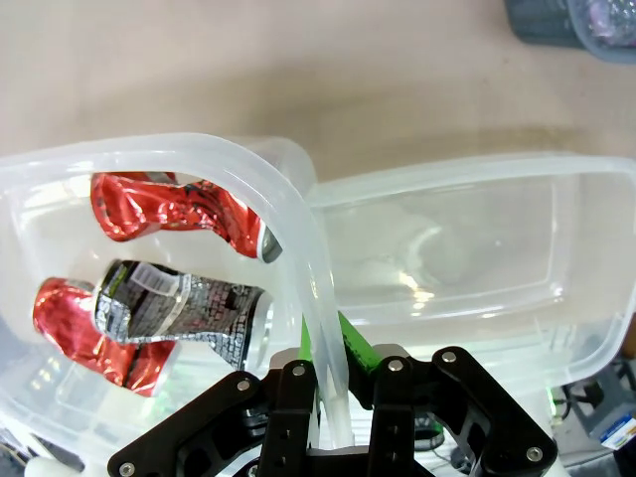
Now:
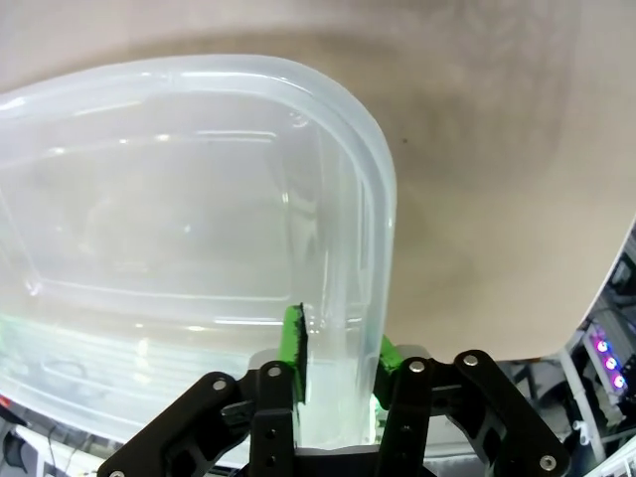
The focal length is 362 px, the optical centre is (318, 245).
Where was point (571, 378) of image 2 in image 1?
out of view
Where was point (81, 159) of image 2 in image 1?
[430, 205]
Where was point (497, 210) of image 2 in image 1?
out of view
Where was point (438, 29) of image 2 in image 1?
[619, 121]
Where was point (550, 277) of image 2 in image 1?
out of view
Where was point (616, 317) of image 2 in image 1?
out of view
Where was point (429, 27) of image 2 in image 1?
[616, 121]
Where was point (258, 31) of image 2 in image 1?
[550, 127]
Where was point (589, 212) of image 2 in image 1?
out of view
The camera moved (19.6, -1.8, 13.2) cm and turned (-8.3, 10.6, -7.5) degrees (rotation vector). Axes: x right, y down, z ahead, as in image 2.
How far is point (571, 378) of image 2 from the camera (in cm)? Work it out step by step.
Same point in image 1: out of view, so can't triangulate
Estimated depth ≈ 121.8 cm
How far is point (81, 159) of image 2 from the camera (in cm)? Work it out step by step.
Same point in image 1: (430, 205)
Lens distortion: too large to triangulate
Estimated depth ≈ 18.8 cm
